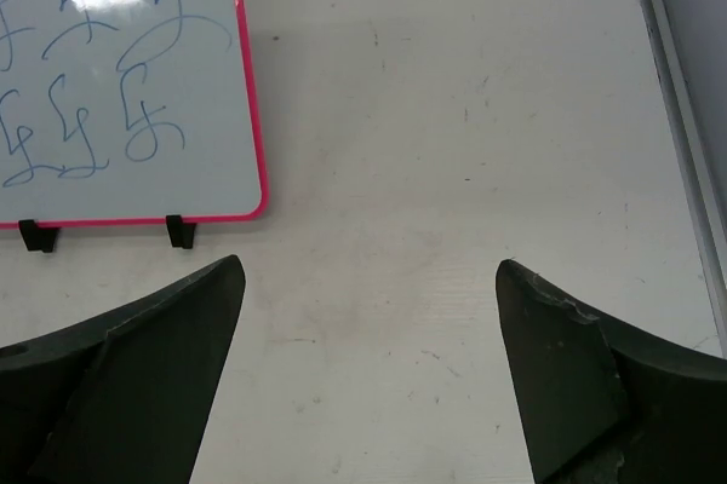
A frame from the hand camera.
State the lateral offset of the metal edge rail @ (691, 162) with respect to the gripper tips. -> Approximately 286 mm to the right.
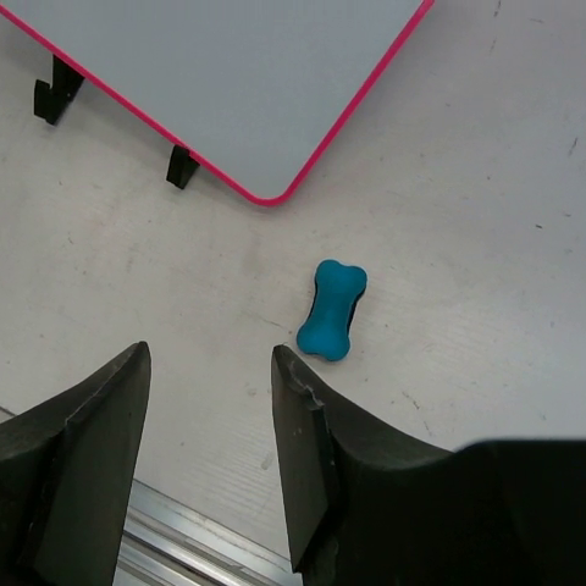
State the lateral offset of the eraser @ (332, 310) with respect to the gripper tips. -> Approximately 81 mm to the right.
